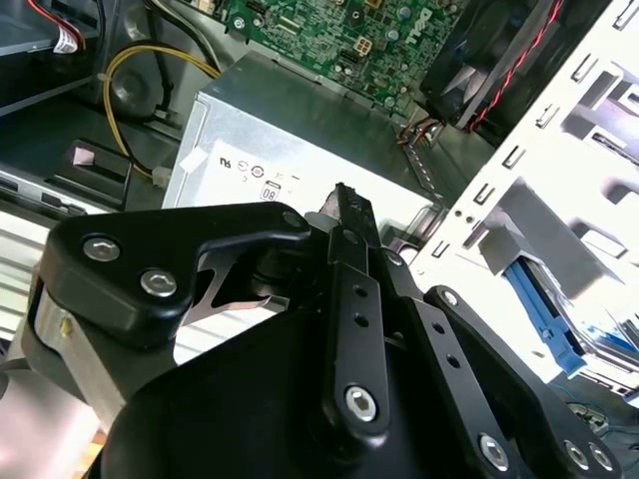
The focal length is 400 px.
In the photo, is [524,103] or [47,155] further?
[47,155]

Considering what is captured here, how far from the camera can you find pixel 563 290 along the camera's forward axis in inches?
10.86

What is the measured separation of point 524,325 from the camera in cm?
47.7

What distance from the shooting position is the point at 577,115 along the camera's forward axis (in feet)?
1.091

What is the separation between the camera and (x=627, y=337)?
0.333 metres

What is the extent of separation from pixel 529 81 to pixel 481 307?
33.9cm

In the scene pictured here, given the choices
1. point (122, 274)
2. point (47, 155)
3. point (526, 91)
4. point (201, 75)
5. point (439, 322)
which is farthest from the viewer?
point (201, 75)

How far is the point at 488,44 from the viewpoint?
0.650 feet

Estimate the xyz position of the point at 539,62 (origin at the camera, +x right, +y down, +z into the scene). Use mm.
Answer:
(97, -77, 171)

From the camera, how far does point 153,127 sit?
34.4cm

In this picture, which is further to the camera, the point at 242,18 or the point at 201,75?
the point at 201,75

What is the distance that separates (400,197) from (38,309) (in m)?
0.171

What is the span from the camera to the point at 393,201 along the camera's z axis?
0.213 meters

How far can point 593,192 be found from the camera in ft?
1.218

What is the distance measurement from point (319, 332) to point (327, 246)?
0.038 m

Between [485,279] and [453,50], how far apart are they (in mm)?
279

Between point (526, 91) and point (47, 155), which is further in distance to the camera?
point (47, 155)

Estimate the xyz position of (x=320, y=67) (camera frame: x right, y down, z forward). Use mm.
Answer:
(2, -134, 310)

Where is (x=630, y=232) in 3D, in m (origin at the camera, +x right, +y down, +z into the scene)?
(0.313, -0.005, 0.392)

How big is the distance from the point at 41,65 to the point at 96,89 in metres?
0.064

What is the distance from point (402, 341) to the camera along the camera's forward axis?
94 millimetres

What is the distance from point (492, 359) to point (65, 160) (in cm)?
22.0

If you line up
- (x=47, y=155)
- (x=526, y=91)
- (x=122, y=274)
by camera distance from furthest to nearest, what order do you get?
1. (x=47, y=155)
2. (x=526, y=91)
3. (x=122, y=274)
